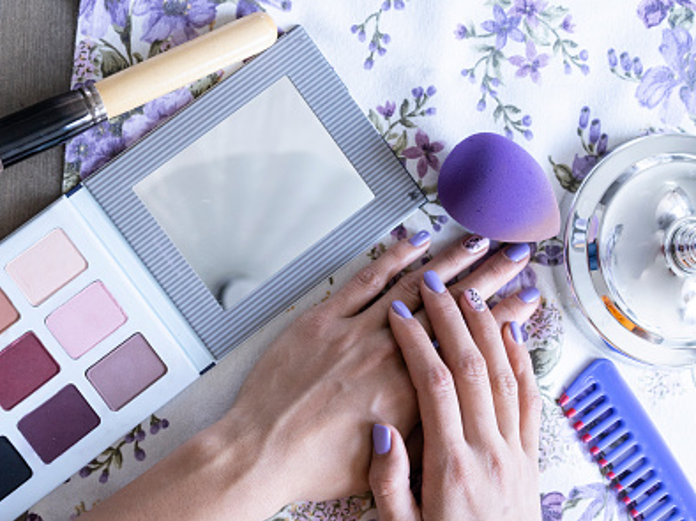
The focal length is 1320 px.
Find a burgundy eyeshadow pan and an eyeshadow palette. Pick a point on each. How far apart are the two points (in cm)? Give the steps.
Burgundy eyeshadow pan: pixel (59, 422), depth ≈ 58.2 cm
Eyeshadow palette: pixel (126, 288), depth ≈ 58.4 cm
Difference in the image plane ≈ 6.6 cm
Depth difference = 58.4 − 58.2 = 0.2 cm
Straight-line distance = √(difference in the image plane² + depth difference²) = √(6.6² + 0.2²) = 6.6 cm
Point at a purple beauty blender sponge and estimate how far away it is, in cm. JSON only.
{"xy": [497, 189], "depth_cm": 56.5}
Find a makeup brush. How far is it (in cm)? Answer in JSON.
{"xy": [48, 122], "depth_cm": 56.7}
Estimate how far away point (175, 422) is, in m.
0.594
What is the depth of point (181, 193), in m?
0.588
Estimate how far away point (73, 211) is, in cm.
58.3
